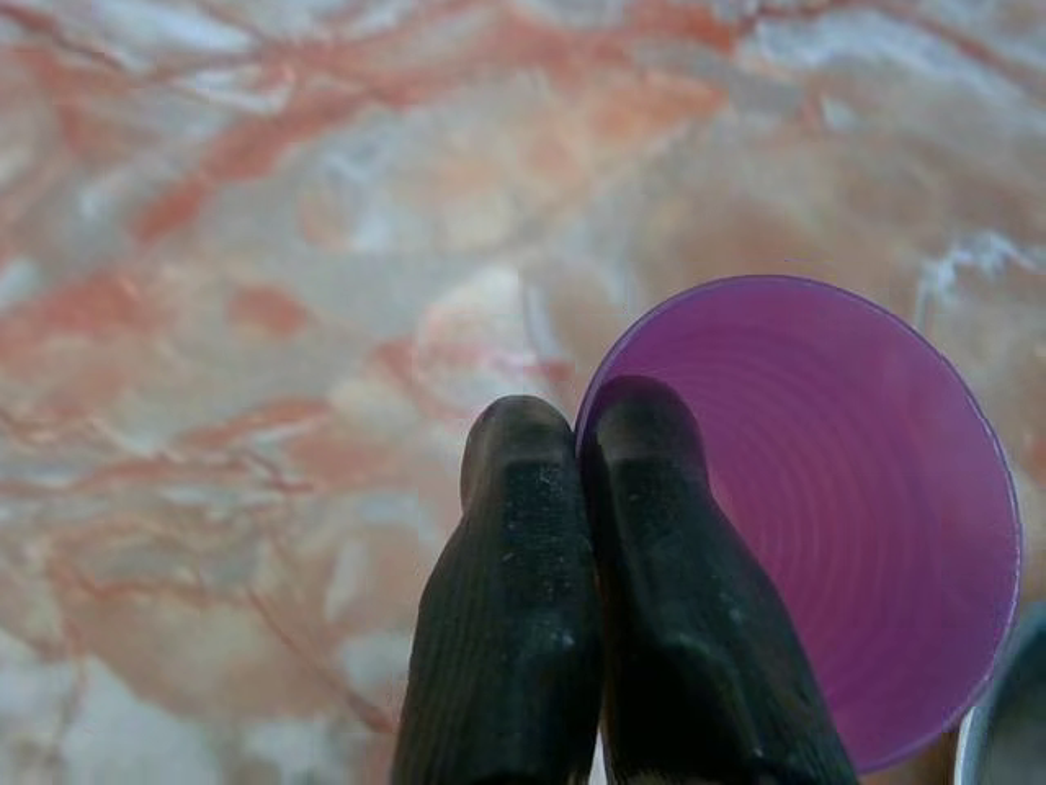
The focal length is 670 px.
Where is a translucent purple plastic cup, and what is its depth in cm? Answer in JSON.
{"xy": [862, 483], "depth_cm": 12.7}
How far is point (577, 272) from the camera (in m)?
0.249
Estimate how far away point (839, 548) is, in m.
0.129
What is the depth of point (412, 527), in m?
0.193
